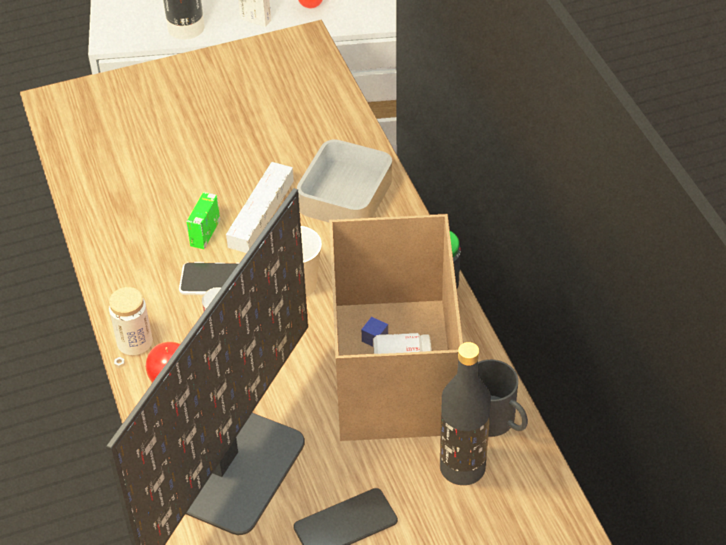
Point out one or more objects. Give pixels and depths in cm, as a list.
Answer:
- jar (130,321): 249.9 cm
- cube (373,330): 255.1 cm

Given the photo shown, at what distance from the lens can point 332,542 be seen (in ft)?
7.546

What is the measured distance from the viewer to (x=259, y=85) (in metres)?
3.053

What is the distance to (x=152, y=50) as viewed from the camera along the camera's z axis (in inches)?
134.61

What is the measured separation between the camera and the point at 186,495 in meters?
2.240

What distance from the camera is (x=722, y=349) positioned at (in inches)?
84.29

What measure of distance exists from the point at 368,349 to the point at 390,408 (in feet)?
0.687

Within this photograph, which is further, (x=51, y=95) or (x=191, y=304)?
(x=51, y=95)

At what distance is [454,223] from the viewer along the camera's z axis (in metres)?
3.280

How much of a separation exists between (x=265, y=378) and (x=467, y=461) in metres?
0.357

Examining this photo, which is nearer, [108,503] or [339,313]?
[339,313]

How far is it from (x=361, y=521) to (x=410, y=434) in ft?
0.610

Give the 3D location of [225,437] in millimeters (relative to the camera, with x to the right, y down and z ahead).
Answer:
(-217, 260, 2314)

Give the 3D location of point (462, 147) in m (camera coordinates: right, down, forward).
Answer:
(0.209, -0.261, 3.072)

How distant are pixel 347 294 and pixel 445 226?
252mm

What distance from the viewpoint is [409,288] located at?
261.0cm

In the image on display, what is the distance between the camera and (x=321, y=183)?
2.848 metres

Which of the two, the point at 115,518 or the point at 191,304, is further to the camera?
the point at 115,518
